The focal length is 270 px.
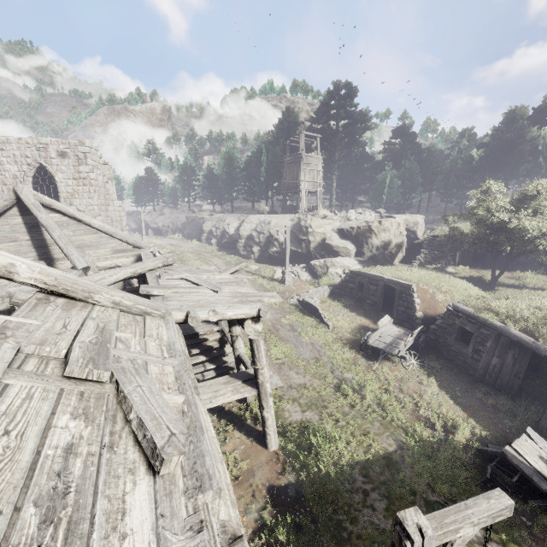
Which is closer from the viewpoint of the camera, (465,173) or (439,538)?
(439,538)

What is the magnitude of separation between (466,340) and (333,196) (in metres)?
27.6

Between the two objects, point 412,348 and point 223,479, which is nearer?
point 223,479

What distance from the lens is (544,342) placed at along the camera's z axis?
9938mm

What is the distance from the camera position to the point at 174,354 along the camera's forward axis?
466 cm

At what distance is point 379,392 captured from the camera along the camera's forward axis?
36.9 ft

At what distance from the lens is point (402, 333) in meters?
14.4

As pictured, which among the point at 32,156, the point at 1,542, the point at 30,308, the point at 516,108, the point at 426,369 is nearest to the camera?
the point at 1,542

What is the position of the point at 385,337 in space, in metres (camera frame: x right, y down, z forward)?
(5.77, 3.27, 14.03)

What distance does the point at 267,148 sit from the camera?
40.9 m

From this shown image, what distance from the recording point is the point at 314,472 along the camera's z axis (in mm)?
7938

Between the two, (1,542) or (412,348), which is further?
(412,348)

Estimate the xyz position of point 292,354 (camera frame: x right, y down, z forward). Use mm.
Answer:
(931, 3911, 13242)

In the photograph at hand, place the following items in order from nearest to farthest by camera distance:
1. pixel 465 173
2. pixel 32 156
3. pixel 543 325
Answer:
1. pixel 543 325
2. pixel 32 156
3. pixel 465 173

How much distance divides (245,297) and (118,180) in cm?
8785

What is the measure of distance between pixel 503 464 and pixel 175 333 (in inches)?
426

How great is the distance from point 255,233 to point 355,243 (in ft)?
36.3

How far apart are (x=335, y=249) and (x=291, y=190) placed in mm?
11703

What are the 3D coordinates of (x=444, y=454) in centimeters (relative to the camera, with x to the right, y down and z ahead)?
(528, 557, 843)

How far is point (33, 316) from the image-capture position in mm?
4074

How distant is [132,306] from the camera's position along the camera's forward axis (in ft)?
18.2

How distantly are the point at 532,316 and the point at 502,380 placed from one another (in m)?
2.91

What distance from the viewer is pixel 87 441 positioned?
98.1 inches
